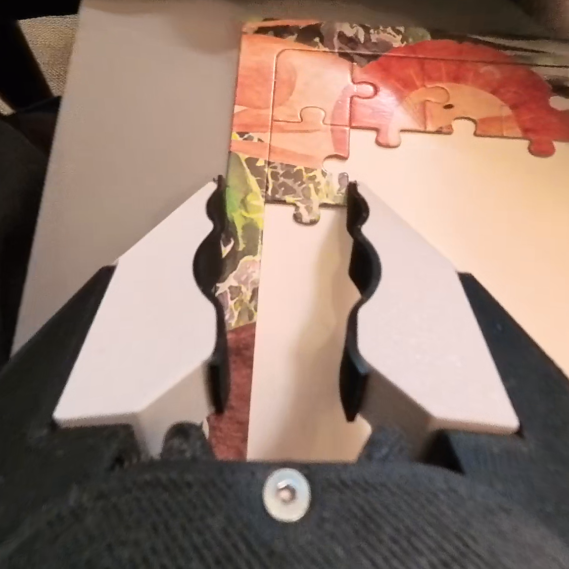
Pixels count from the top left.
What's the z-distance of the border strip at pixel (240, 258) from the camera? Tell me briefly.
Approximately 14.9 cm.
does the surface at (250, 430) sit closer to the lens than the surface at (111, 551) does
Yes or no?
no
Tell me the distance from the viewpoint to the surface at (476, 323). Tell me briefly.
Its depth is about 8.1 cm.
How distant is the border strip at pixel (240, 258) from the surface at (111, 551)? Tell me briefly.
It's about 10.6 cm.
